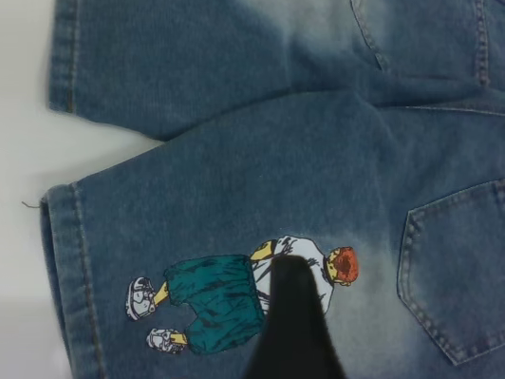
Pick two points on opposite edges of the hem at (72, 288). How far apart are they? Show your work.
Physical size ≈ 2.4 cm
Endpoints: (52, 292), (91, 286)
Size in the image = √((91 - 52)² + (292 - 286)²) = 39 px
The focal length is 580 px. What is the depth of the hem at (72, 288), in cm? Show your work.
Depth = focal length × physical size / size in the image = 580 × 2.4 / 39 = 35.7 cm
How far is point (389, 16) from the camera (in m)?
0.507
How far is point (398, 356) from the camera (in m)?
0.415
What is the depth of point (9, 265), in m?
0.354
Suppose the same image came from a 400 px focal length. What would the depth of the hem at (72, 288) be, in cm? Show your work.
Depth = focal length × physical size / size in the image = 400 × 2.4 / 39 = 24.6 cm
